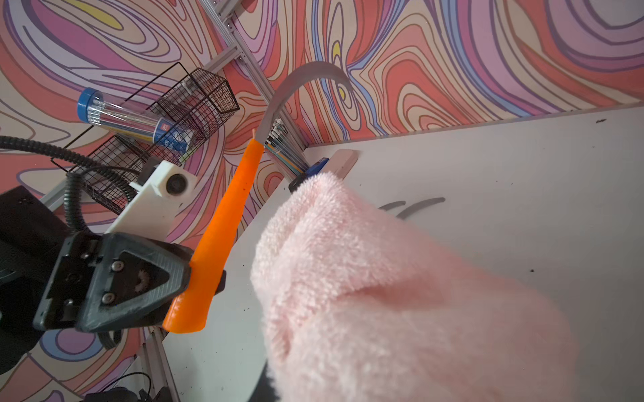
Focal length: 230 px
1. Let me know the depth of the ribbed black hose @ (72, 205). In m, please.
That's 0.185m.
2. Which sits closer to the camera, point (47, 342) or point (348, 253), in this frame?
The closer one is point (348, 253).
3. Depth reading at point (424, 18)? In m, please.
Close to 0.425m.
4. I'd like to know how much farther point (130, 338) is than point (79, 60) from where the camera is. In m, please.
Point (130, 338) sits 0.102m further back.
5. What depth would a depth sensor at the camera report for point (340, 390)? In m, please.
Somewhere near 0.045m.
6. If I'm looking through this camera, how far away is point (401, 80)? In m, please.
Close to 0.525m.
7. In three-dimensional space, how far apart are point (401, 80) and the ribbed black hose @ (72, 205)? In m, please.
That's roughly 0.595m.
